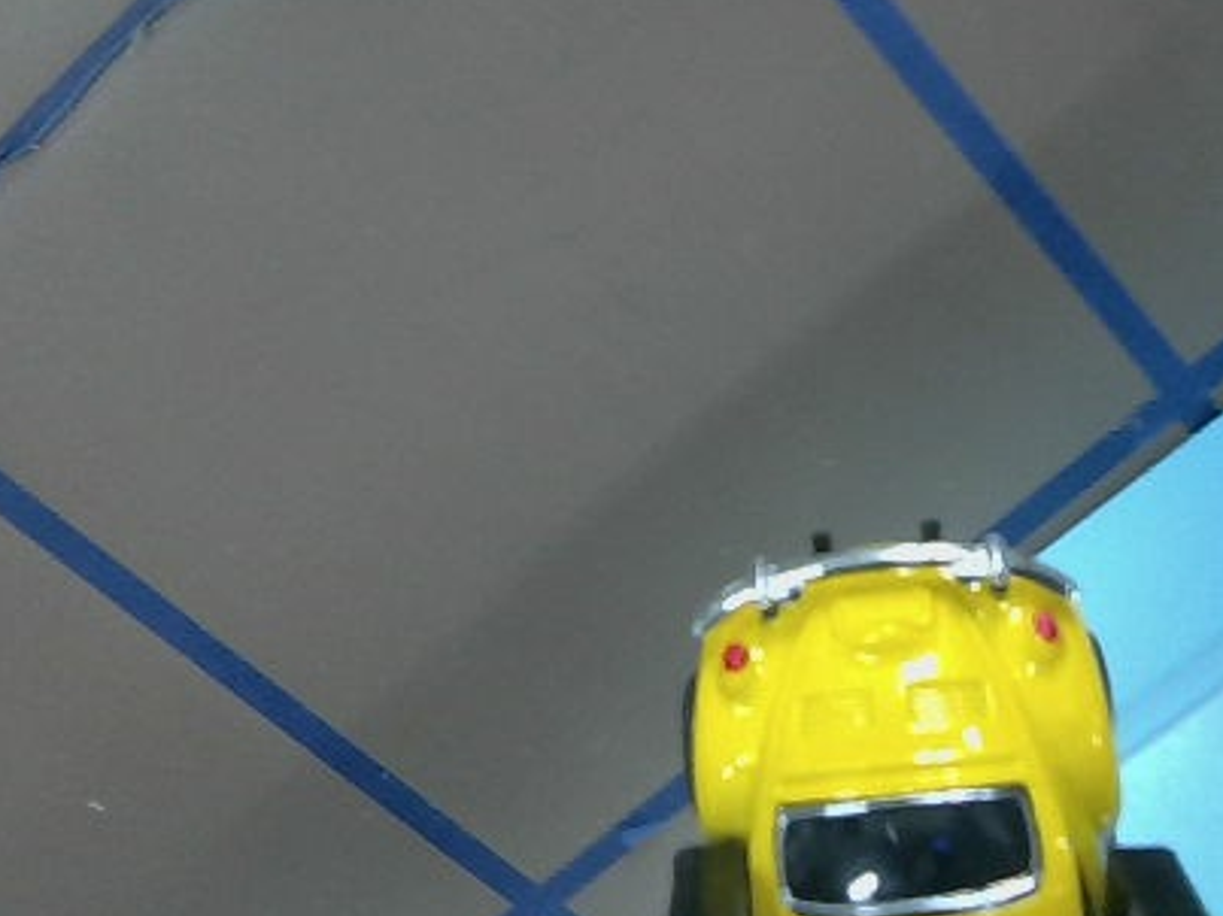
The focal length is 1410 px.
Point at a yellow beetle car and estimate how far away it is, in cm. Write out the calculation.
Pixel: (899, 735)
Endpoints: (747, 859), (1108, 838)
Size in the image = √((1108 − 747)² + (859 − 838)²) = 362 px
Physical size ≈ 3.7 cm
Depth = focal length × physical size / size in the image = 1410 × 3.7 / 362 = 14.4 cm
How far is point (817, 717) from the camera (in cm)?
14.4
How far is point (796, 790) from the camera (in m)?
0.14
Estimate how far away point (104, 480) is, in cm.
35.6
